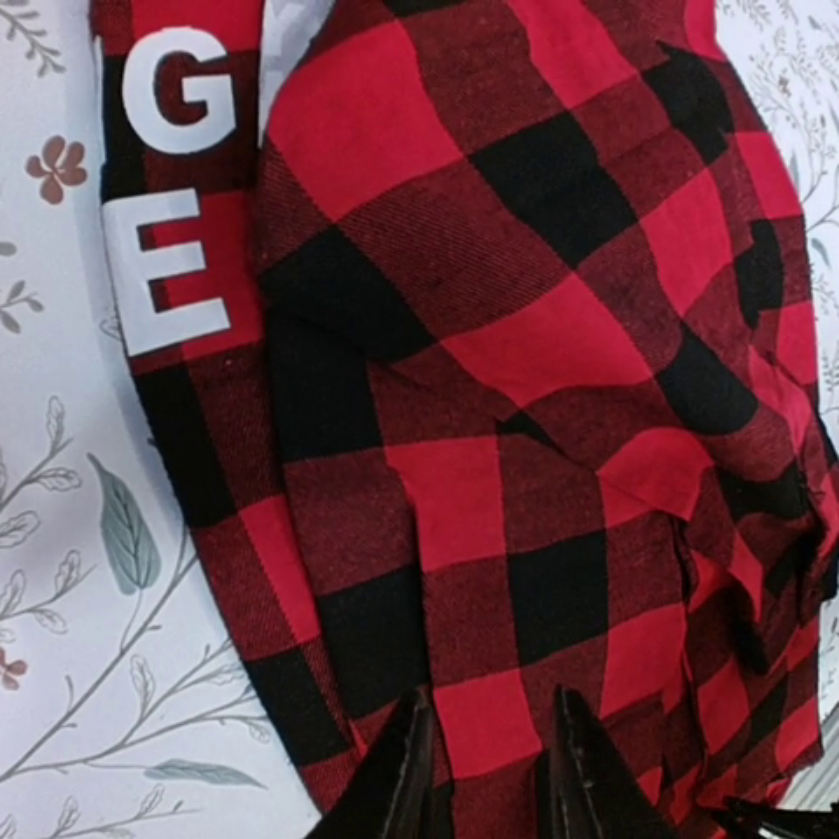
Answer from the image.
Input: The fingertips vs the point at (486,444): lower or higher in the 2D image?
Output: Lower
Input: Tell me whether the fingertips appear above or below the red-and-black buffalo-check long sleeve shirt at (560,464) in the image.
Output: Below
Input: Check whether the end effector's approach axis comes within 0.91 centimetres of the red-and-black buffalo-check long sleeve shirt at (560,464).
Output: No
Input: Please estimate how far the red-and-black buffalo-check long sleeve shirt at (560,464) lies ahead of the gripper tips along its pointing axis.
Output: Approx. 3.8 inches
